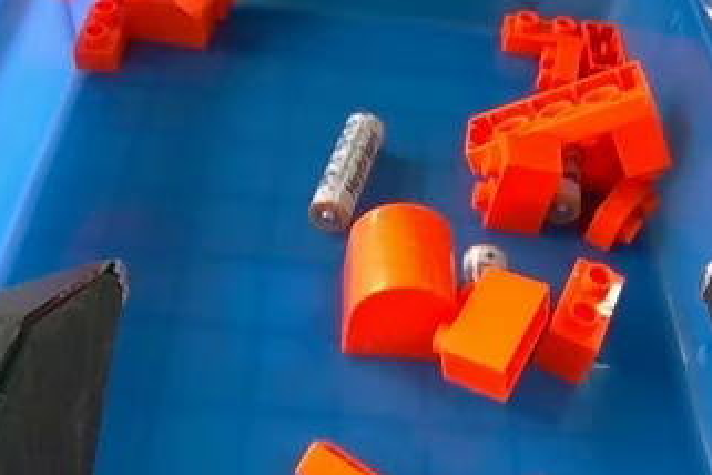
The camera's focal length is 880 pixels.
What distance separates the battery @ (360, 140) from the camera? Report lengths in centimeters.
28.4
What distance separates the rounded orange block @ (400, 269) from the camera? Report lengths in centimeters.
22.7
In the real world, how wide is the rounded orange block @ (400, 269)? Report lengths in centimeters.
2.9
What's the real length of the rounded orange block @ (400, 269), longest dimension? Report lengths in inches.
1.6
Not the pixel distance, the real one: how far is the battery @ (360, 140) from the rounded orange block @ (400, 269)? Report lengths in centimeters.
7.0
